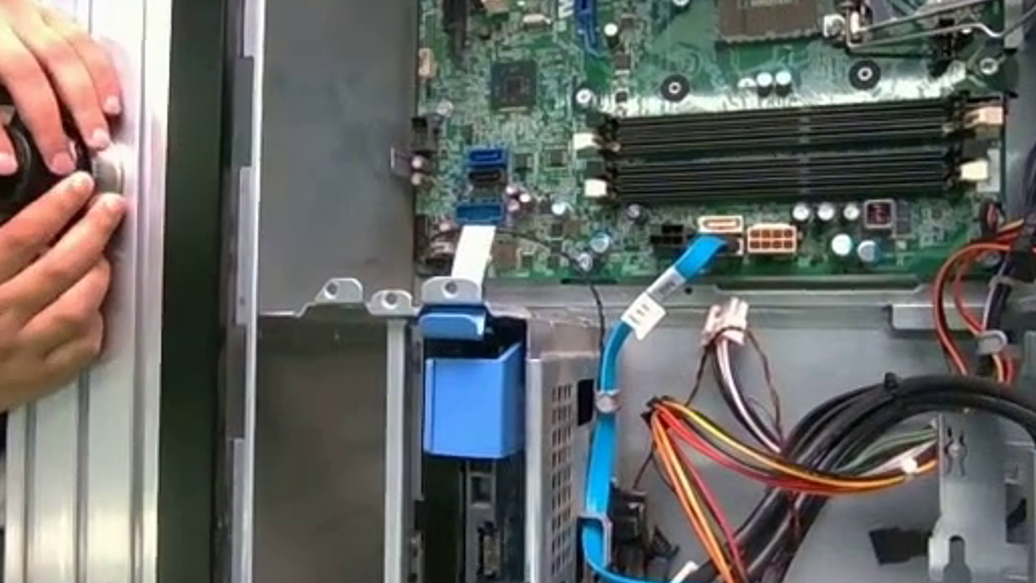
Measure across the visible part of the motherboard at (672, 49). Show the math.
Actual size ≈ 24.1 cm
Edge pixels: (420, 49), (1004, 49)
Apparent size = 1004 - 420 = 584 px
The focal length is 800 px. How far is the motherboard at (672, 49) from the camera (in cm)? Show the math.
Distance = focal length · actual size / apparent size = 800 · 24.1 / 584 = 33.0 cm
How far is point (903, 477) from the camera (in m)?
0.265
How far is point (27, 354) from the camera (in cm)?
42.5
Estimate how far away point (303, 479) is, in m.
0.285
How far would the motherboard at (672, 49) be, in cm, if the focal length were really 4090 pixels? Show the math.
Distance = focal length · actual size / apparent size = 4090 · 24.1 / 584 = 168.8 cm
